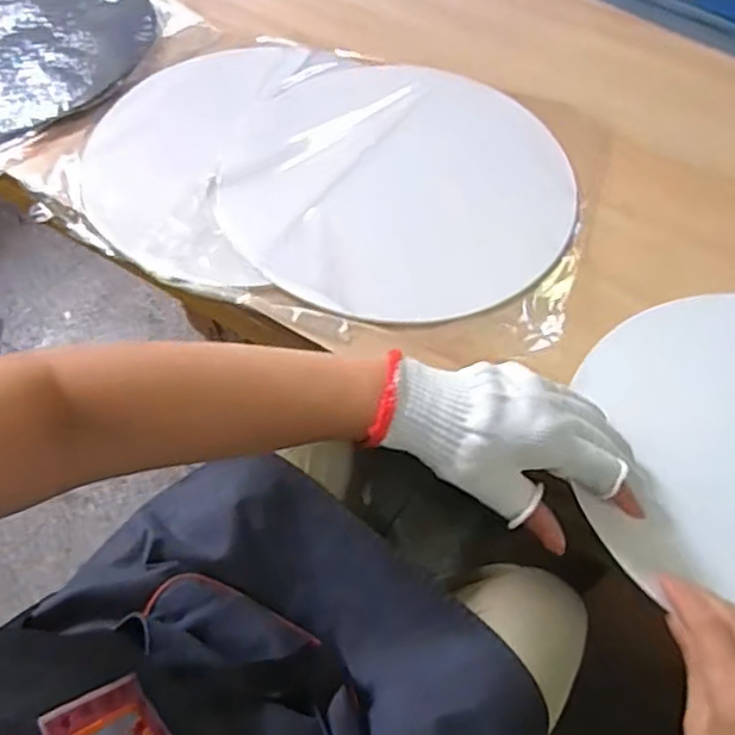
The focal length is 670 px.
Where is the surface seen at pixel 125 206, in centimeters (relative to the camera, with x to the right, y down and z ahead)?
(-19.9, -13.1, 57.1)

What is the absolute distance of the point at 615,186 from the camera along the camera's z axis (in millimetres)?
587

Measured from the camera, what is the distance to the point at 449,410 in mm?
380

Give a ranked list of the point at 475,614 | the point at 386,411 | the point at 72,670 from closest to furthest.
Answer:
the point at 72,670 < the point at 386,411 < the point at 475,614

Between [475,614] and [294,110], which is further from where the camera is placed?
[294,110]

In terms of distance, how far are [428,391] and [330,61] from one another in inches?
16.99

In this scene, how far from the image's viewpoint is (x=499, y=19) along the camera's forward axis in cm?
72.3

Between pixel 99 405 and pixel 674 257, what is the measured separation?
45.0 cm

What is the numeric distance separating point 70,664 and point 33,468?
0.344ft

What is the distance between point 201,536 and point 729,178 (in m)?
0.56

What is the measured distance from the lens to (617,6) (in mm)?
710

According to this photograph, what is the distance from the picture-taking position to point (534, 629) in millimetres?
546

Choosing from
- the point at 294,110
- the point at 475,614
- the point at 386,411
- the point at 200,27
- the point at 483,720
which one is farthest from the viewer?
the point at 200,27

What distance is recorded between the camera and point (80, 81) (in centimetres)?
66.3

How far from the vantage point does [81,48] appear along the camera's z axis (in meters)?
0.69

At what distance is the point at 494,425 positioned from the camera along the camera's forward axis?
1.231 feet

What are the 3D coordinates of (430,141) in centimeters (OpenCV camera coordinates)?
(5.6, -19.7, 59.8)

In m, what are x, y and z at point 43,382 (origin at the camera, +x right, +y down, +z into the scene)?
(-0.168, 0.009, 0.357)

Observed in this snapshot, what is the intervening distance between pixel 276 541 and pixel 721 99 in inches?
22.84

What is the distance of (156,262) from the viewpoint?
53.2cm

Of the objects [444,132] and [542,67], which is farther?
[542,67]

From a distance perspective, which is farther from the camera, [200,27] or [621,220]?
[200,27]

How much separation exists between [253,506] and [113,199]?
28.6 centimetres
